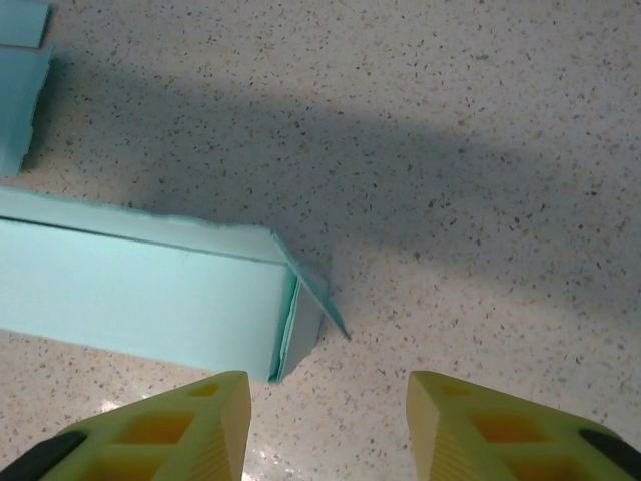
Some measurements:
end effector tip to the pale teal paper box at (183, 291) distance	6.7 cm
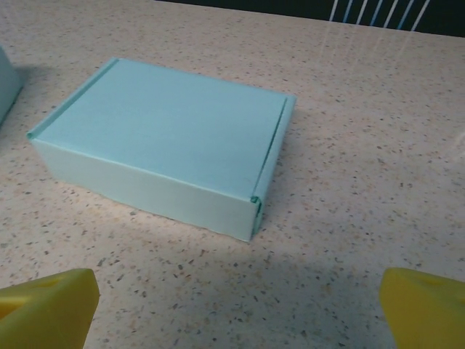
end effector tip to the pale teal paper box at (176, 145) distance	10.4 cm
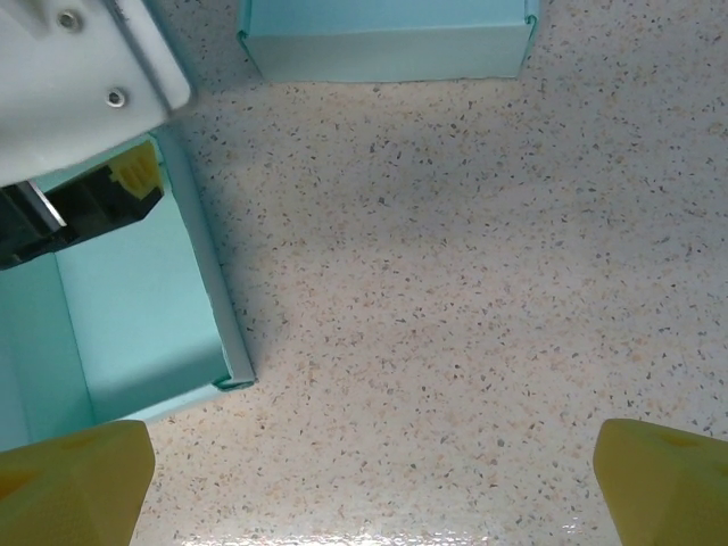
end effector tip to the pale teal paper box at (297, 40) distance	21.3 cm
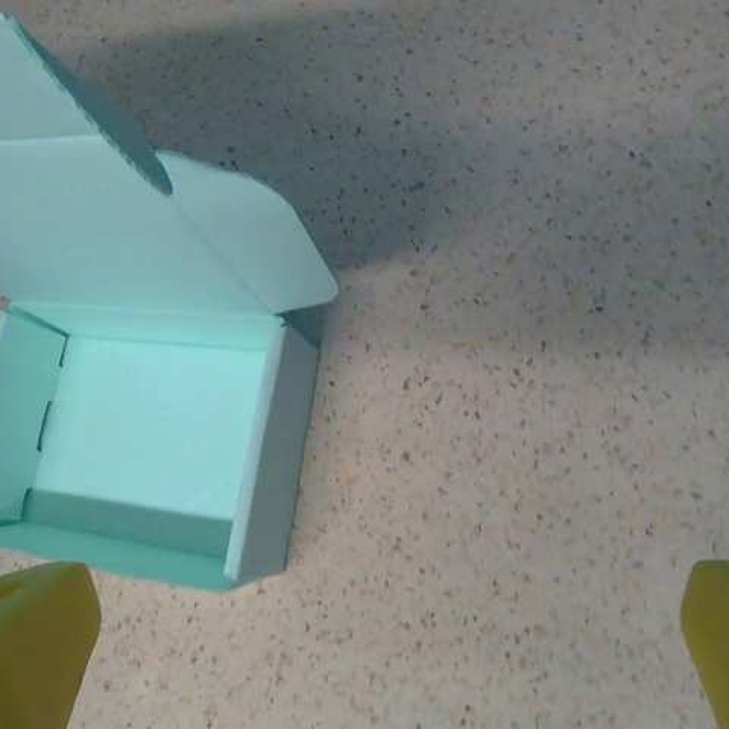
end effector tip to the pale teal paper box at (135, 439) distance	23.4 cm
